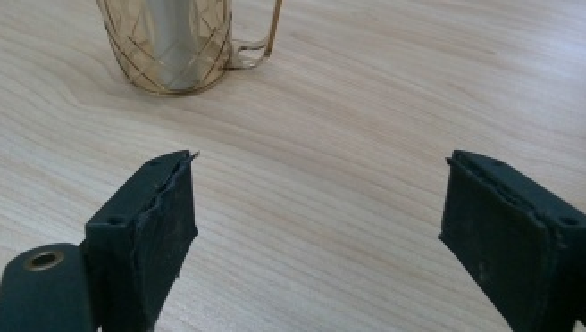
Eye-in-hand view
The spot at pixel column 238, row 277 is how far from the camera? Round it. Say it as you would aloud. sixteen centimetres
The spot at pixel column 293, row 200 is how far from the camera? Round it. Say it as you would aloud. nineteen centimetres
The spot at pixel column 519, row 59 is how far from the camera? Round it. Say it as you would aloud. twenty-nine centimetres
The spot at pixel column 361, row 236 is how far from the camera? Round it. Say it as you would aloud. eighteen centimetres
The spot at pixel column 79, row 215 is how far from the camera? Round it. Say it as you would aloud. eighteen centimetres
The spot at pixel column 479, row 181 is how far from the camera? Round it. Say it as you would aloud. nine centimetres
